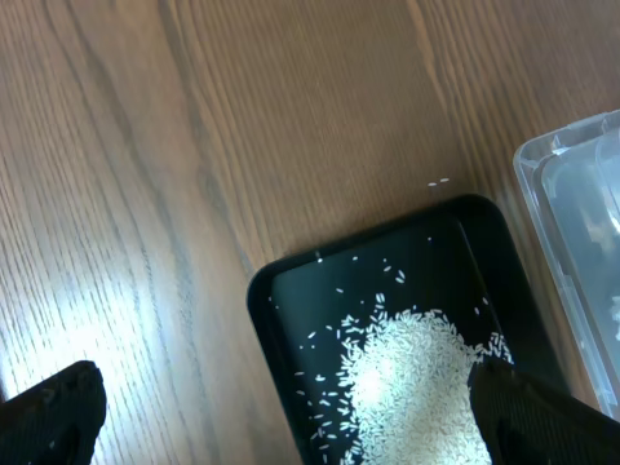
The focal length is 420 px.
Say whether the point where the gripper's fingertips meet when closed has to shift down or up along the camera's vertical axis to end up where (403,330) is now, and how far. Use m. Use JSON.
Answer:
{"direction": "down", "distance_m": 0.039}

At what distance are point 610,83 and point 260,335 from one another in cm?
35.2

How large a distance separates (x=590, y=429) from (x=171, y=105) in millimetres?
318

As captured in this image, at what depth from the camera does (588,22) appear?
36.4 cm

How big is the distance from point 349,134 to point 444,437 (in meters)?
0.240

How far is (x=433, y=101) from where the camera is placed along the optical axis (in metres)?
0.341

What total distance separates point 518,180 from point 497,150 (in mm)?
29

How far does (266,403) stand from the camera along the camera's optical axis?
0.307 meters

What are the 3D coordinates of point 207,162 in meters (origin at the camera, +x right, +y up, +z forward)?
(-0.079, 0.054, 0.315)

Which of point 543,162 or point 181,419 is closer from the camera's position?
point 181,419

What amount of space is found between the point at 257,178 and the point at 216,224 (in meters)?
0.047

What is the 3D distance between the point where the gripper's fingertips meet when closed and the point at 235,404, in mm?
234

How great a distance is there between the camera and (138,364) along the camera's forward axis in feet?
0.976

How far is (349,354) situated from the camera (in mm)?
314

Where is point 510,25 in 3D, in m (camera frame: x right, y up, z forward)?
(0.165, 0.171, 0.355)

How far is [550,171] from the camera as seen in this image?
1.101 feet

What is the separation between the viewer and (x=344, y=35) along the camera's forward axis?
1.104ft

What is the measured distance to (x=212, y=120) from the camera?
12.53 inches

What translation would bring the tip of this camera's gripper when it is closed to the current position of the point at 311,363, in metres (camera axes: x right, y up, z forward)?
(0.008, -0.063, 0.216)

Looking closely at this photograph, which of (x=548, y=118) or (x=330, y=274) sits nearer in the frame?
(x=330, y=274)

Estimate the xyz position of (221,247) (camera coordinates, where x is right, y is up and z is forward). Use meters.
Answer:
(-0.067, -0.011, 0.312)

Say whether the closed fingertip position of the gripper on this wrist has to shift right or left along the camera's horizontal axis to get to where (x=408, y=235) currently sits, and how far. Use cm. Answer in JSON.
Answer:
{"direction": "right", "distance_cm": 8.2}

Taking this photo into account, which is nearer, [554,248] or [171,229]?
[171,229]

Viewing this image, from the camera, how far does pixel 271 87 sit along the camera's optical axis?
0.326m

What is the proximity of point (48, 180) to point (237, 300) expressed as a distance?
0.548 feet
